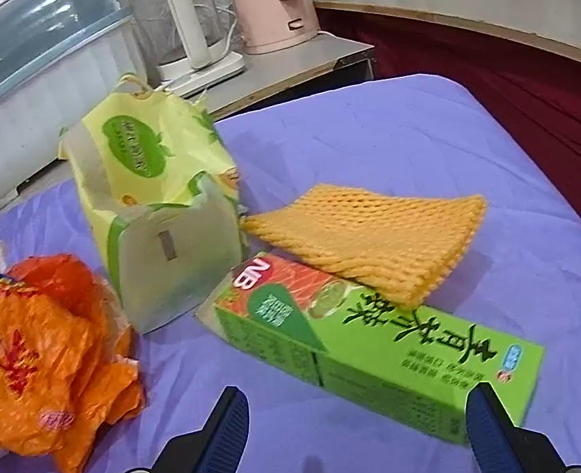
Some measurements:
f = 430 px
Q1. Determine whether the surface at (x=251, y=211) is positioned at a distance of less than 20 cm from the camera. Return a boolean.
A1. false

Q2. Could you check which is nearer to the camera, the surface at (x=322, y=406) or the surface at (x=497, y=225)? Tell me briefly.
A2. That would be the surface at (x=322, y=406).

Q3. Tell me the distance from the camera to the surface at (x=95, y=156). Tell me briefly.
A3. I'd say 21 cm.

